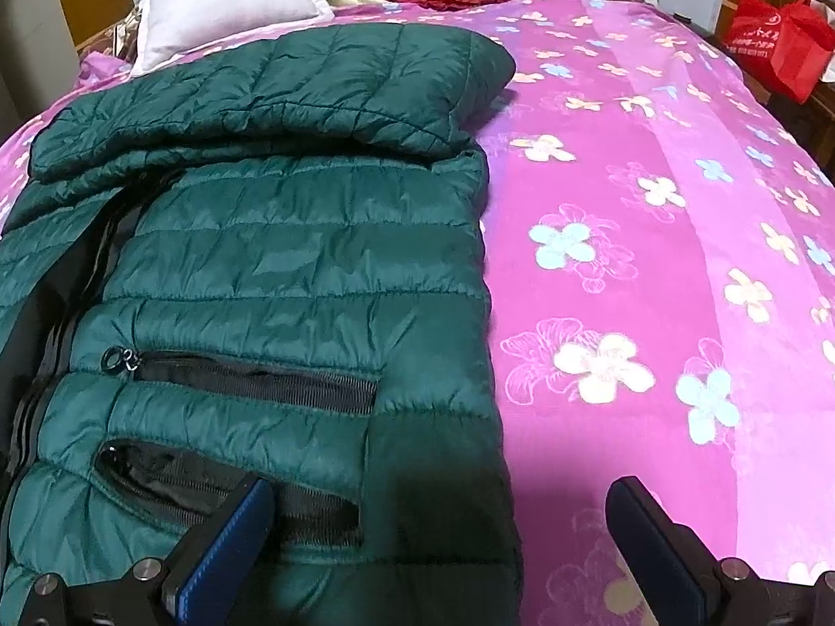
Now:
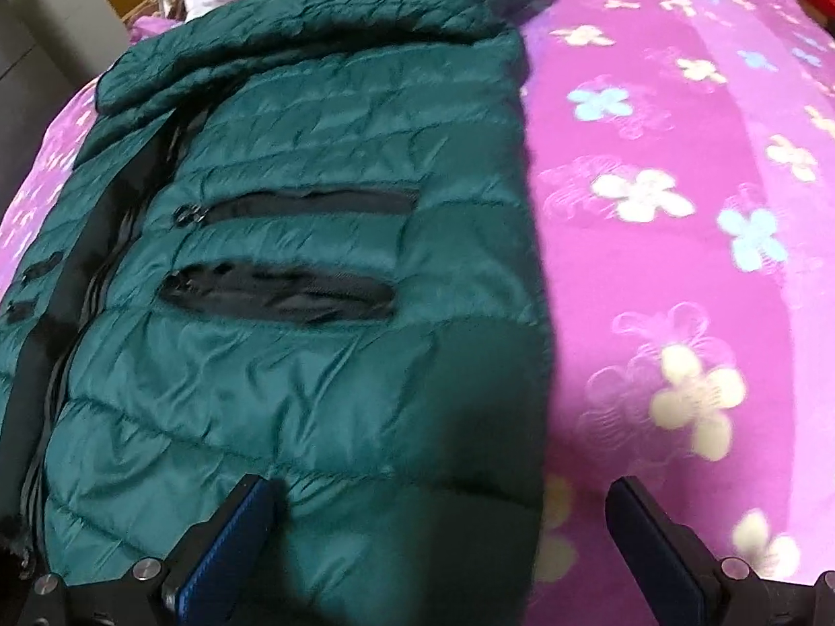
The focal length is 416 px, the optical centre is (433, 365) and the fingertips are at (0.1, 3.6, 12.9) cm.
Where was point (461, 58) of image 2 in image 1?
[421, 188]
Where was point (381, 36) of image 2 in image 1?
[331, 143]
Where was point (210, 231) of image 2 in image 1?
[146, 393]
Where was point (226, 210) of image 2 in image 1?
[162, 369]
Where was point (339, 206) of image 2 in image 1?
[290, 394]
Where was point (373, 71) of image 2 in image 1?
[322, 193]
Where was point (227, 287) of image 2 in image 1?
[175, 481]
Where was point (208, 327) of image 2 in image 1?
[161, 536]
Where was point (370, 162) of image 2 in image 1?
[322, 335]
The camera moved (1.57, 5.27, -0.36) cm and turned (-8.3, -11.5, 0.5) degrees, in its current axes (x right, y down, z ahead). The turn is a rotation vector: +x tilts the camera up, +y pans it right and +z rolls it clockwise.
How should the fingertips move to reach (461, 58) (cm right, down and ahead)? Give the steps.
Match in image 1: (421, 188)
Lens distortion: too large to triangulate
Depth: about 18.6 cm
Right of the camera: about 1.5 cm
Down from the camera: about -17.3 cm
From the fingertips = (right, down, depth) - fingertips = (1.5, -17.3, 18.6) - (0.1, 3.6, 12.9) = (1.4, -20.9, 5.7) cm
Would the fingertips close on that exact spot? no
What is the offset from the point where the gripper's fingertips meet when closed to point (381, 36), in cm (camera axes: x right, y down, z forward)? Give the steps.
Match in image 1: (331, 143)
Lens distortion: too large to triangulate
Depth: about 20.4 cm
Right of the camera: about -3.4 cm
Down from the camera: about -21.2 cm
From the fingertips = (right, down, depth) - fingertips = (-3.4, -21.2, 20.4) - (0.1, 3.6, 12.9) = (-3.5, -24.8, 7.5) cm
Would the fingertips close on that exact spot? no
